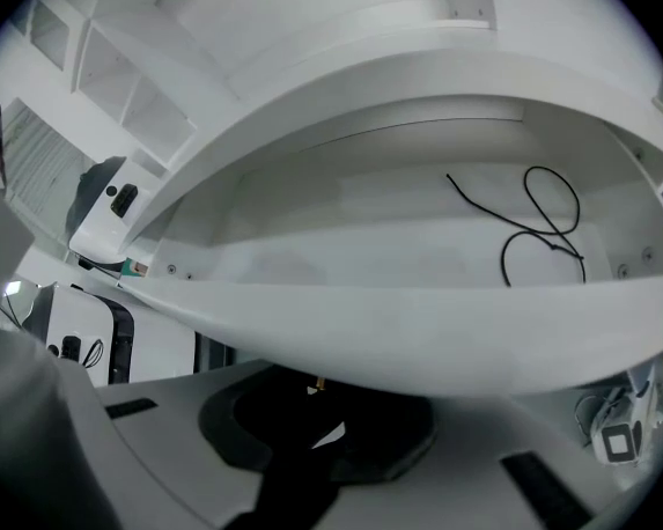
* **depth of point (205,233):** 272 mm
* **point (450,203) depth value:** 143 mm
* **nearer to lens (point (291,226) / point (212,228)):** Point (291,226)
